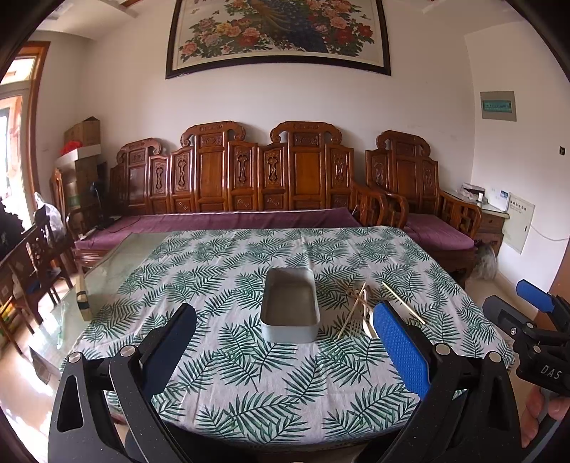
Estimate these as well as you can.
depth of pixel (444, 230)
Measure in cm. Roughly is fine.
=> 119 cm
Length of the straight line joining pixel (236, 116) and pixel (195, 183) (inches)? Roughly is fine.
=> 23 in
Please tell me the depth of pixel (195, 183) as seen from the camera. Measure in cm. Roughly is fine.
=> 151 cm
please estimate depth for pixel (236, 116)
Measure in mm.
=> 1406 mm
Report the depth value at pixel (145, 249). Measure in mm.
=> 774 mm
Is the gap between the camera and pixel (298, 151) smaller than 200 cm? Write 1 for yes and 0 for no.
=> 1
